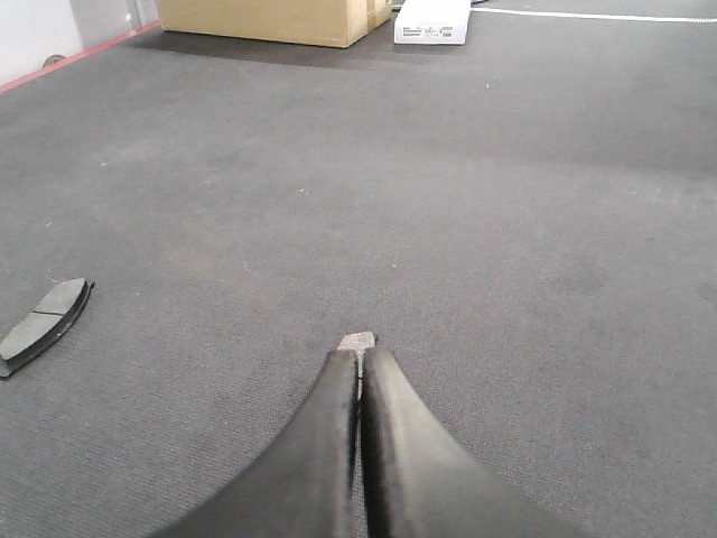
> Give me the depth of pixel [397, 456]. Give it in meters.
About 0.08 m.
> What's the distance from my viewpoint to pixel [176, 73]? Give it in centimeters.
Looks like 101 cm.
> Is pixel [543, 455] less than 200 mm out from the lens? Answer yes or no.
No
